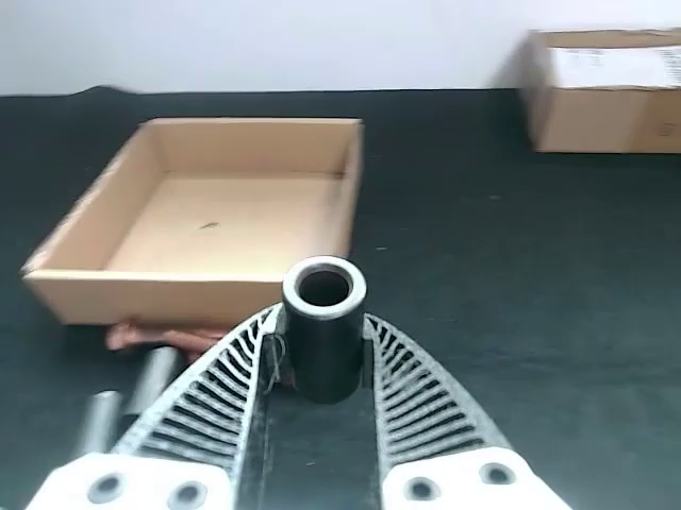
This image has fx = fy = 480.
How far apart, point to point, are the point at (513,389) and the dark sleeve at pixel (322,356)? (in inches) 5.7
How far apart, point to point, are the point at (316,214) and the point at (318,278)? (in inches) 8.1
How far apart, point to point, are the point at (388,312) and the point at (146,226)? (in inches) 7.0
How far apart, point to point, are the point at (544,478) and the point at (392,373)? (in inches) 5.2
